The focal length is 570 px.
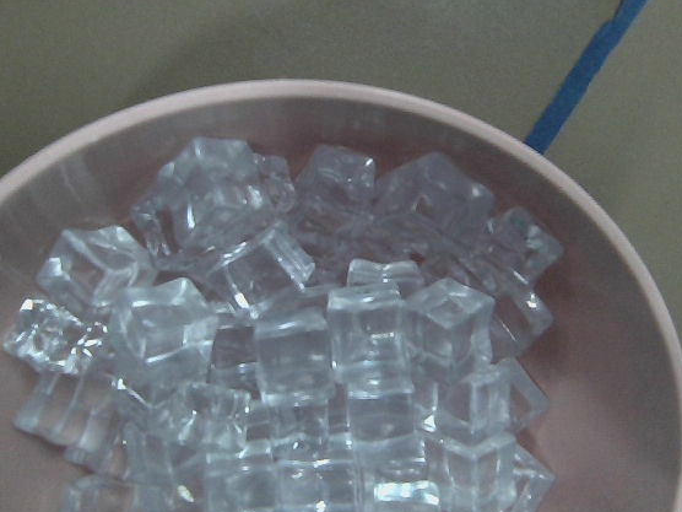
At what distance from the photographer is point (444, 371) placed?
17.2 centimetres

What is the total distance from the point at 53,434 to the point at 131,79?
0.12m

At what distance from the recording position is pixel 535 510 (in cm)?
19.5

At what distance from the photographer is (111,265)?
0.16 metres

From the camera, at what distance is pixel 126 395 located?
178mm

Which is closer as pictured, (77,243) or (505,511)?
(77,243)

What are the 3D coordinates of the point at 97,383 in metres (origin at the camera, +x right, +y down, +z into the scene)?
(-0.076, 0.040, 0.178)

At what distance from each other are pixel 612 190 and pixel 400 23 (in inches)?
4.32

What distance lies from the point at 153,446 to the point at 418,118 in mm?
131

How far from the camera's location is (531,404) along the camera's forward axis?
0.640 feet

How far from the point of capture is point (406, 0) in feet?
0.69

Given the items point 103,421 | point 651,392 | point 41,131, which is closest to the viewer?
point 651,392

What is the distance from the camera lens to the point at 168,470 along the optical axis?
0.18 metres

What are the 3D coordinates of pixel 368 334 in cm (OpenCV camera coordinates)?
(0.8, 2.3, 16.8)

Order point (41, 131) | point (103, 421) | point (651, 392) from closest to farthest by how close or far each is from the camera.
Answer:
point (651, 392)
point (103, 421)
point (41, 131)

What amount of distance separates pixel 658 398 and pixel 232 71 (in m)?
0.17

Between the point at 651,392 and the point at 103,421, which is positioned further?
the point at 103,421

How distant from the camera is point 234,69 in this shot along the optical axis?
20.8 centimetres

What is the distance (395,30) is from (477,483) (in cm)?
15.9

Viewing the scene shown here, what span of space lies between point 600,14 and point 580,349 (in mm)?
132

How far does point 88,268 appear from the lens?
0.531 ft

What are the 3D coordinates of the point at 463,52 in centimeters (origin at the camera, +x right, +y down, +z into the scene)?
(4.6, -7.8, 21.5)
